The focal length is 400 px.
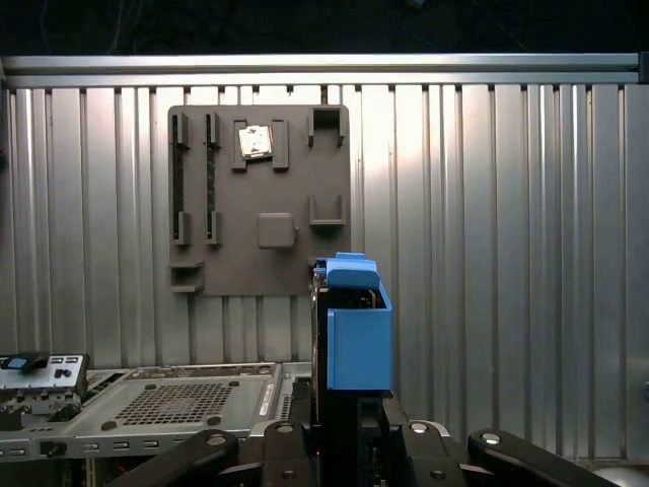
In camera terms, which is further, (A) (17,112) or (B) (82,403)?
(A) (17,112)

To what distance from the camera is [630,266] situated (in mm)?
482

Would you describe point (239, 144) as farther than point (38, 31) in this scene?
No

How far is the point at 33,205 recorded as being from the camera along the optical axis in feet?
1.51

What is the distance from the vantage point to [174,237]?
0.44 m

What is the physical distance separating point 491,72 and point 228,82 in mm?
311

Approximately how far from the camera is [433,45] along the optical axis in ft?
4.33

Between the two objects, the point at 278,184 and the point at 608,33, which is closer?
the point at 278,184

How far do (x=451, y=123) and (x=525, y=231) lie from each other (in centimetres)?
15.7

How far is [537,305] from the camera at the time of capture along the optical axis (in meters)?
0.48

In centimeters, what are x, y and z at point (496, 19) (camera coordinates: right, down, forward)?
(57.4, -76.5, 132.4)

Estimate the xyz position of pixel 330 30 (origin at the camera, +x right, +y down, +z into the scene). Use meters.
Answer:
(0.018, -0.714, 1.305)

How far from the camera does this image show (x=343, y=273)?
0.13 meters

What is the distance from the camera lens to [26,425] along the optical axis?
31.8 cm

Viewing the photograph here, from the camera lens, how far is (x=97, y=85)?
460mm

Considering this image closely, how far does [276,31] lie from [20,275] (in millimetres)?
1132

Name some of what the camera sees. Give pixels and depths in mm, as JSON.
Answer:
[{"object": "grey fixture plate", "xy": [258, 203], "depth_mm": 461}]

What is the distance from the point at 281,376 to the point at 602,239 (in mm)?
415
